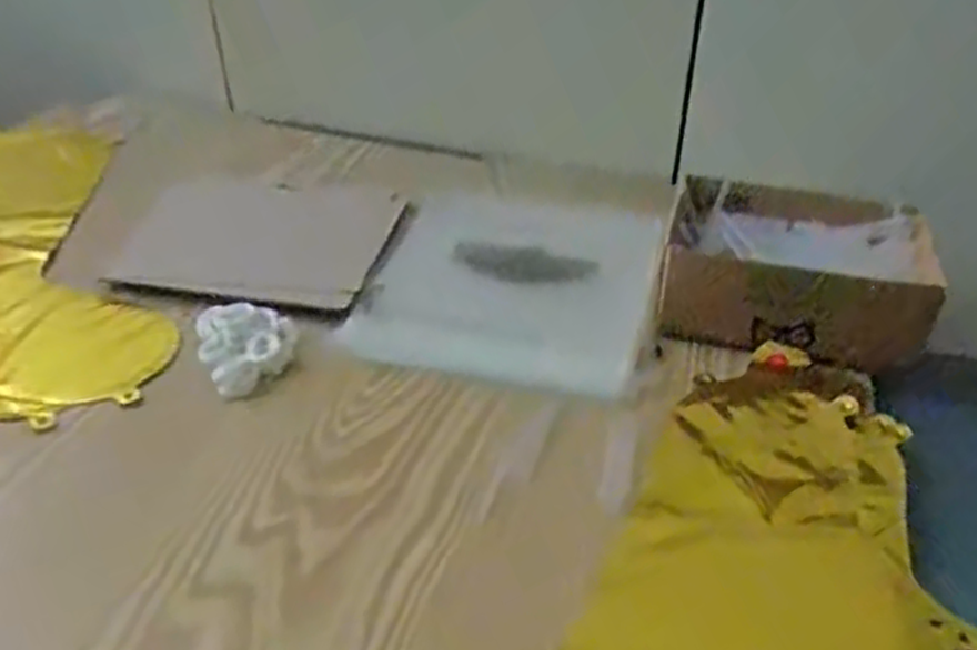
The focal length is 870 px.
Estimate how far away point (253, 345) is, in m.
0.57
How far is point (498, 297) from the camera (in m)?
0.67
